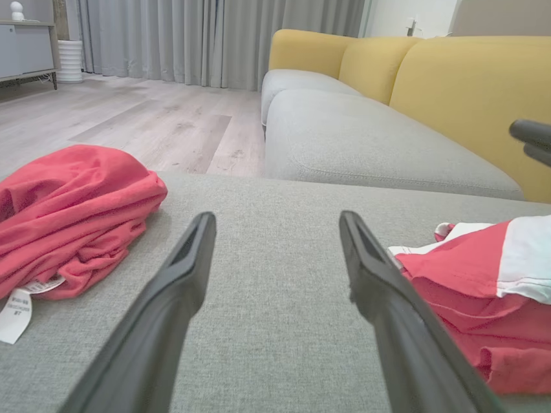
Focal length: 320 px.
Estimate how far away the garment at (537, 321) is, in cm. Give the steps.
Actual size ~ 12.6 cm
Opposite edges: (532, 217), (542, 392)
Apparent size = sqrt((542 - 532)**2 + (392 - 217)**2) = 175 px
Distance = focal length * actual size / apparent size = 320 * 12.6 / 175 = 23.0 cm
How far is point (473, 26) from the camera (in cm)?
152.2
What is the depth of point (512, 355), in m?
0.186
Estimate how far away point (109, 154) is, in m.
0.285
